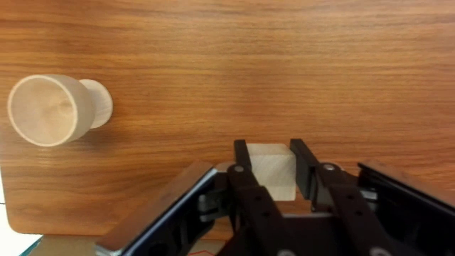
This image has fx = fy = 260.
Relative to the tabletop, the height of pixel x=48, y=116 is 48 mm.
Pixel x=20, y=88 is 58 mm above the tabletop.
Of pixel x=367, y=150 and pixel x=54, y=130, pixel x=54, y=130 is higher.
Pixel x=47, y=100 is 47 mm above the tabletop.
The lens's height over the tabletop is 226 mm.
